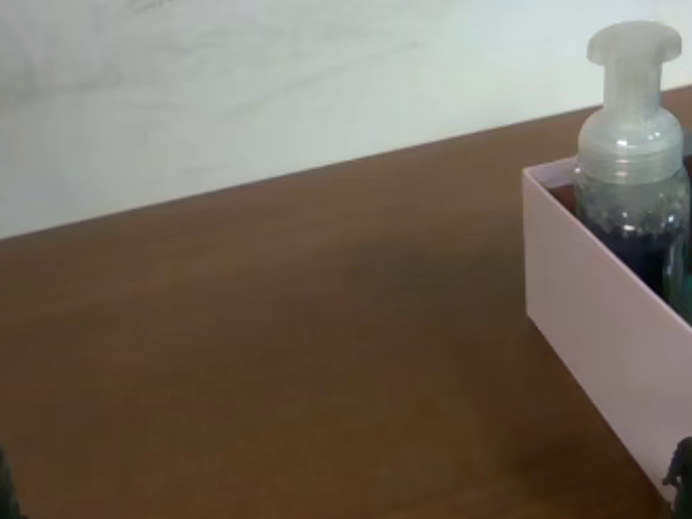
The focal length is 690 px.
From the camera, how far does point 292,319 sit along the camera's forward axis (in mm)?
436

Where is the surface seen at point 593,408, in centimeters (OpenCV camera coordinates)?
(12.0, 7.2, 33.1)

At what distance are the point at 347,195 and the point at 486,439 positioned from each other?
293mm

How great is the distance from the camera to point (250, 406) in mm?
375

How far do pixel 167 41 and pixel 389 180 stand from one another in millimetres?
219

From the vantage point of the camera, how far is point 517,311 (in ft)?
1.322

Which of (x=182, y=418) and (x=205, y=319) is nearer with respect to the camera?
(x=182, y=418)

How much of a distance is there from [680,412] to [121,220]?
0.492 m

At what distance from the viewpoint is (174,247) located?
546 millimetres

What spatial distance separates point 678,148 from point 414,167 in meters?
0.324

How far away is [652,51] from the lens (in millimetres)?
269

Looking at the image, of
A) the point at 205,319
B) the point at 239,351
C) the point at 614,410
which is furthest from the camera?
the point at 205,319

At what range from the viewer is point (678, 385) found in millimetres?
247

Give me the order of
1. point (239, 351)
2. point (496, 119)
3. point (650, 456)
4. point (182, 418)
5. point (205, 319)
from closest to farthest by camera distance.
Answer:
point (650, 456) → point (182, 418) → point (239, 351) → point (205, 319) → point (496, 119)

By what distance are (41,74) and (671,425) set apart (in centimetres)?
52.9

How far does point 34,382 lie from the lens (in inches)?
16.76

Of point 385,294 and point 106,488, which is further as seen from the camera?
point 385,294

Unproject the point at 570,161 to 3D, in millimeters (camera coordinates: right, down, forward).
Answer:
(115, -50, 348)

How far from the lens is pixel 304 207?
570 millimetres

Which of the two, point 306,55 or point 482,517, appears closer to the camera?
point 482,517

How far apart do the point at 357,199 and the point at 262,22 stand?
0.556 feet

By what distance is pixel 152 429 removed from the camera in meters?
0.372

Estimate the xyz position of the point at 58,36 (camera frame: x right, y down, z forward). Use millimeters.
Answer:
(-234, -181, 551)
